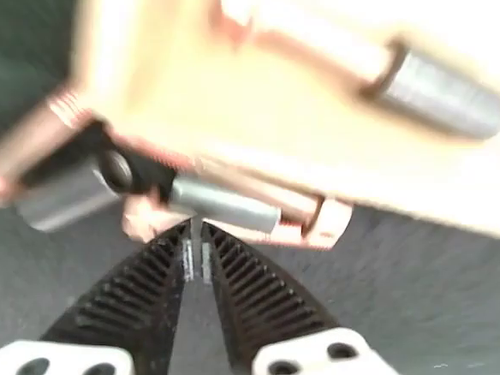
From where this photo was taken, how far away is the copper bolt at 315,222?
Looks like 5 in.

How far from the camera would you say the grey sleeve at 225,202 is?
About 5 in from the camera.

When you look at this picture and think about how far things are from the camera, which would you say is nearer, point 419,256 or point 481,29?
That would be point 481,29.

